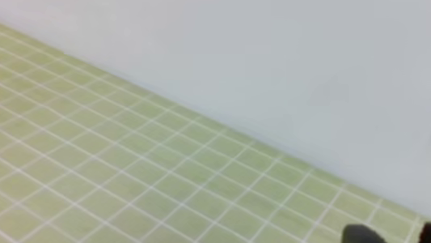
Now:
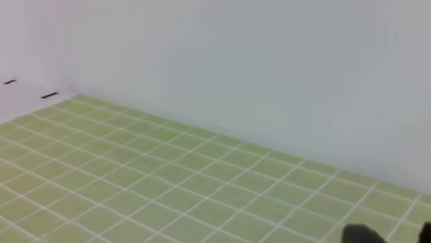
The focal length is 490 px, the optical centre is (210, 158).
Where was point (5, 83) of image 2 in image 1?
out of view
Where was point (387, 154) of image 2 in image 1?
[234, 109]
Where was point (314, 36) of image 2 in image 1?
[187, 8]
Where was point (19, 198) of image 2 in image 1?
out of view
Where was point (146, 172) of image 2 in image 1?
[40, 102]
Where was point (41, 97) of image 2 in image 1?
out of view
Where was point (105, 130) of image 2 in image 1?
[6, 57]
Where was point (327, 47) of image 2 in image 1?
[196, 18]
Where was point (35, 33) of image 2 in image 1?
out of view
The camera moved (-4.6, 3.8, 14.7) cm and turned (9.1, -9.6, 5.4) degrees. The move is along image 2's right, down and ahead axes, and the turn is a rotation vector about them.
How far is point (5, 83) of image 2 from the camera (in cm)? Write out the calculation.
Match in image 1: out of view, so can't triangulate
Estimated depth ≈ 101.8 cm
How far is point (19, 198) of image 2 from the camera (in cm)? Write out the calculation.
Match in image 1: out of view, so can't triangulate
Estimated depth ≈ 58.1 cm
